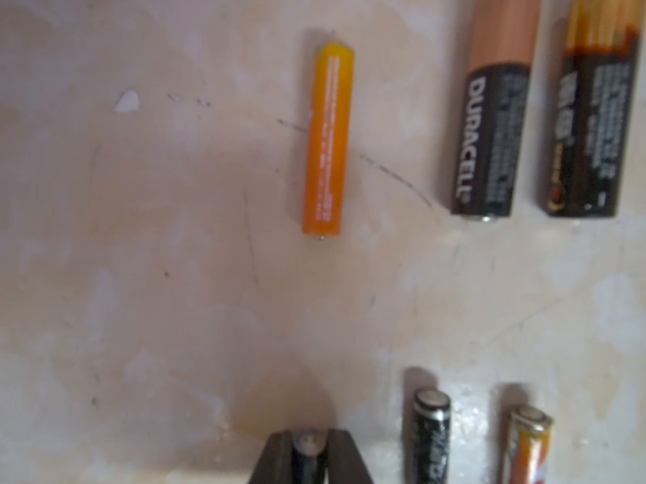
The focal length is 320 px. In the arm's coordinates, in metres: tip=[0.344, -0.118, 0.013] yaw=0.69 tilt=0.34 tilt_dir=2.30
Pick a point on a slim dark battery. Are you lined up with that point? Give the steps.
Slim dark battery: at (606, 11)
Spot straight below the gripper: (306, 448)
Error right in the picture ≈ 0.067 m
Error up in the picture ≈ 0.107 m
Picture right, in the arm's axes = (cos(yaw), sin(yaw)) = (cos(0.69), sin(0.69)) = (0.771, 0.637)
Picture up, in the arm's axes = (-sin(yaw), cos(yaw)) = (-0.637, 0.771)
Move = error right × picture right + error up × picture up = 0.067 × (0.771, 0.637) + 0.107 × (-0.637, 0.771) = (-0.017, 0.125) m
New position = tip + move = (0.344, -0.118) + (-0.017, 0.125) = (0.327, 0.007) m
Length of the move = √((-0.017)² + 0.125²) = 0.126 m
Lined up (within 0.02 m)? 0.126 ≥ 0.02, so no
